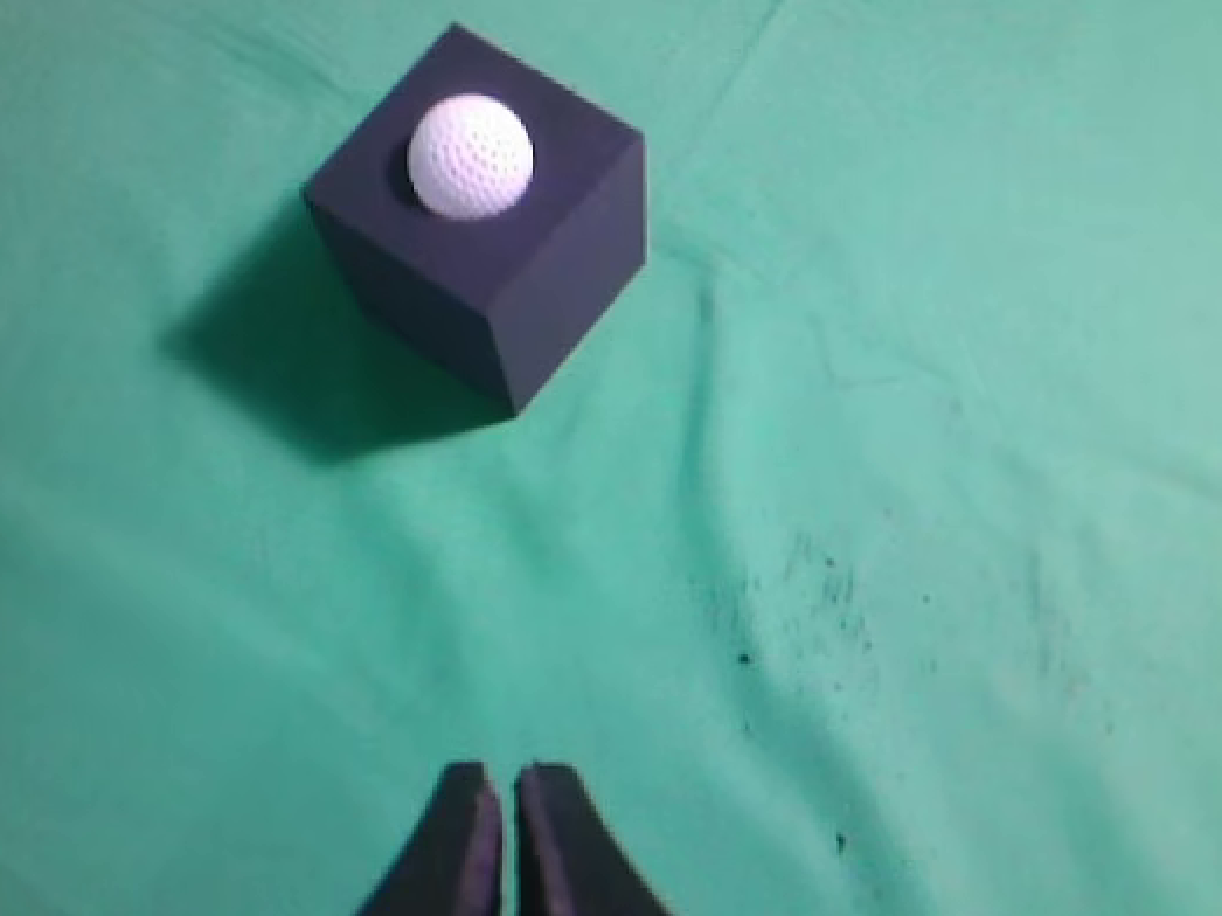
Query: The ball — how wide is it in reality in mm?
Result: 40 millimeters
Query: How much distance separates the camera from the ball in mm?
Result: 356 millimeters
